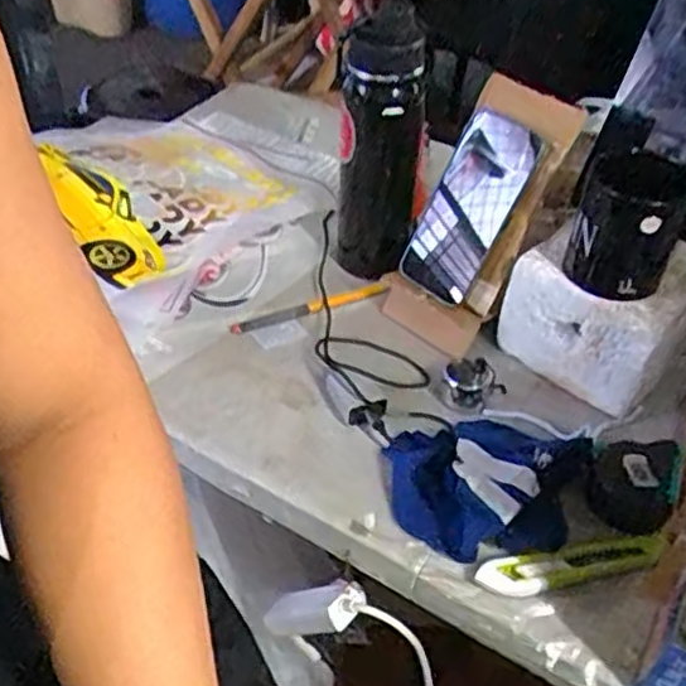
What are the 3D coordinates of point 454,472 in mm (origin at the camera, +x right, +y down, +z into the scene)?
(89, 104, 637)

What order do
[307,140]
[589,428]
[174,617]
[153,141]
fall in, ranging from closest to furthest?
[174,617], [589,428], [153,141], [307,140]

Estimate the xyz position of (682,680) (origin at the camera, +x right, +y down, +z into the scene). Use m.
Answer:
(0.211, 0.210, 0.500)

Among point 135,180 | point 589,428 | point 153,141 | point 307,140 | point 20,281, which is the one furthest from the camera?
point 307,140

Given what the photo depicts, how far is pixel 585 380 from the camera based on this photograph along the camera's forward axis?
750 mm

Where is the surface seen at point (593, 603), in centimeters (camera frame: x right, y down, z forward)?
(18.5, 19.3, 59.2)

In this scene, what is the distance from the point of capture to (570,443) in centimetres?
69.1

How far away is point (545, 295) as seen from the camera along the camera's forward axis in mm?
727

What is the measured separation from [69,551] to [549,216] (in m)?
0.696

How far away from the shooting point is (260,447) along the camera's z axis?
0.678m

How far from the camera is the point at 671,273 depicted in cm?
72.8

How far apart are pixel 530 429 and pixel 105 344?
0.467 metres

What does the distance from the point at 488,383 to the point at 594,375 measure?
9.8 centimetres

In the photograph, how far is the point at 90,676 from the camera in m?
0.318

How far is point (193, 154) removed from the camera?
100.0 cm

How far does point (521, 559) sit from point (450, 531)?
5.7 centimetres

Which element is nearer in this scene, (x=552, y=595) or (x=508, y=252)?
(x=552, y=595)

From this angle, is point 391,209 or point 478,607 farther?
point 391,209

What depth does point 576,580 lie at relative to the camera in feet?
1.967

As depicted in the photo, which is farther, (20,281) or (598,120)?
(598,120)

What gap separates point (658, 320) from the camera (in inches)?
26.01

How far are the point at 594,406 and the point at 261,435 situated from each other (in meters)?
0.315

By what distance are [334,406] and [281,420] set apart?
51 mm
